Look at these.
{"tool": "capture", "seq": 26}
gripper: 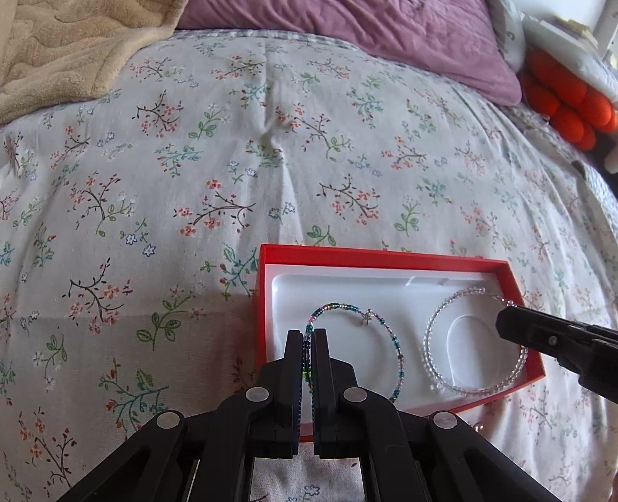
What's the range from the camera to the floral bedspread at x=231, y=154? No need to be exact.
The z-distance from the camera to the floral bedspread at x=231, y=154 is 0.24 meters.
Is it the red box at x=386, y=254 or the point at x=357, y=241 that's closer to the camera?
In the depth comparison of the red box at x=386, y=254 and the point at x=357, y=241, the closer one is the red box at x=386, y=254.
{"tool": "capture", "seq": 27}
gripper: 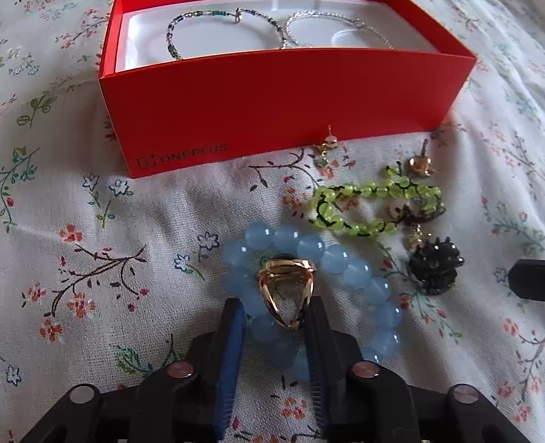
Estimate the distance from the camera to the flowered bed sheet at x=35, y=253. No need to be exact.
The flowered bed sheet at x=35, y=253 appears at a camera distance of 0.12 meters.
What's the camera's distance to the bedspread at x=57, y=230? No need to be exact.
The bedspread at x=57, y=230 is at a depth of 0.12 meters.
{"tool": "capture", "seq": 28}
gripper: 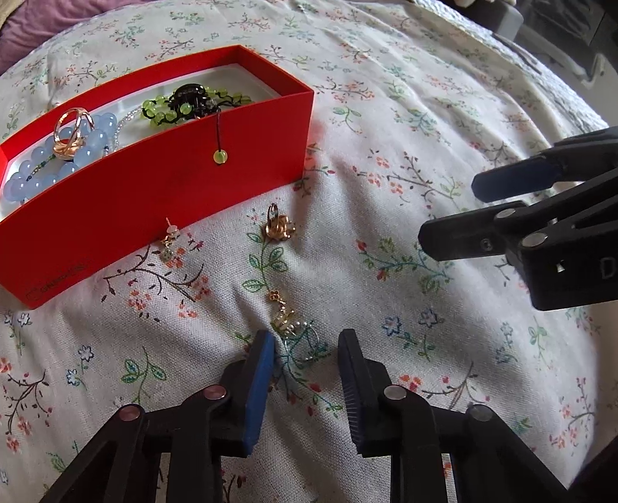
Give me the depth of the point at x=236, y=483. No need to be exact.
The z-distance from the camera to the point at x=236, y=483 is 0.09 meters.
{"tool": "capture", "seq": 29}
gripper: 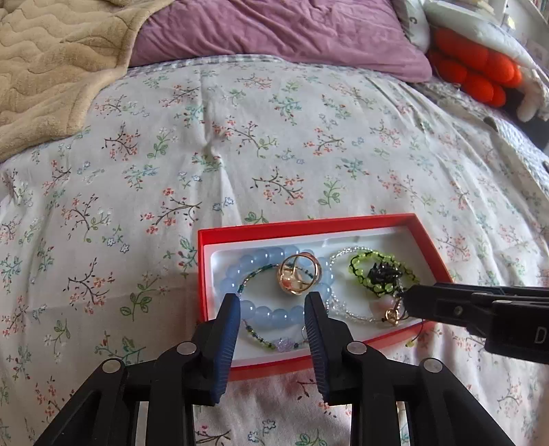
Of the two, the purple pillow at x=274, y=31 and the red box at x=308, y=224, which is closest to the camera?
Comparing the purple pillow at x=274, y=31 and the red box at x=308, y=224, the smaller distance from the camera belongs to the red box.
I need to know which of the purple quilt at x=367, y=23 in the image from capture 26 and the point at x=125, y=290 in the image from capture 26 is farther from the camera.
Of the purple quilt at x=367, y=23 in the image from capture 26 and the point at x=125, y=290 in the image from capture 26, the one sitting further away is the purple quilt at x=367, y=23 in the image from capture 26.
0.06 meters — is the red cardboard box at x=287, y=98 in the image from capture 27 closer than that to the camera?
No.
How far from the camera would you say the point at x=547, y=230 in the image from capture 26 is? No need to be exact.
The z-distance from the camera to the point at x=547, y=230 in the image from capture 26 is 0.31 meters.
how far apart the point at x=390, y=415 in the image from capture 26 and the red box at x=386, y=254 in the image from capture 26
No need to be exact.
Straight-line distance, the point at x=390, y=415 in the image from capture 26 to the red box at x=386, y=254 in the image from capture 26: 0.10 meters.
